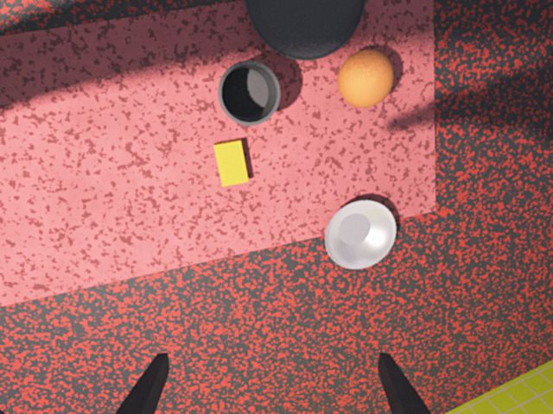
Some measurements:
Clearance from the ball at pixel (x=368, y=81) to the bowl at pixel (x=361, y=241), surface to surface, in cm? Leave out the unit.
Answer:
12
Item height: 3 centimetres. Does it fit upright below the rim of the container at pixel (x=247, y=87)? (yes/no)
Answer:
Yes
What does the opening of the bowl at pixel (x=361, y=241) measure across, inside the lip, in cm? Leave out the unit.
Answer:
10
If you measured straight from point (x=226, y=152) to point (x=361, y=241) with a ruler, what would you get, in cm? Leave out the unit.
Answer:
24
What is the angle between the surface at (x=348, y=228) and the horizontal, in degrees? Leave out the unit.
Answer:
0
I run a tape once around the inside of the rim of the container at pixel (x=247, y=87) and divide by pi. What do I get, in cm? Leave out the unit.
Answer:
6
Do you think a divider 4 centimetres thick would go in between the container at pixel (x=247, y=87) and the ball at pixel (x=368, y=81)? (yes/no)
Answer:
Yes
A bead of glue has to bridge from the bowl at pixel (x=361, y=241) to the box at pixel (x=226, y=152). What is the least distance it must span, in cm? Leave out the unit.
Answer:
12
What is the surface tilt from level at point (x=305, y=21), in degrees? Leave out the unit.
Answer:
0
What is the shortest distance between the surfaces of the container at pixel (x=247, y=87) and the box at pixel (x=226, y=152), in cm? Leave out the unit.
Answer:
2
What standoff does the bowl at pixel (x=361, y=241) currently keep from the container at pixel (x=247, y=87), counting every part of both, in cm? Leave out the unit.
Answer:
16
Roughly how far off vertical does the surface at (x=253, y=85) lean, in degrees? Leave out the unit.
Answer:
90
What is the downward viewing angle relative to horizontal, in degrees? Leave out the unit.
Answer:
70
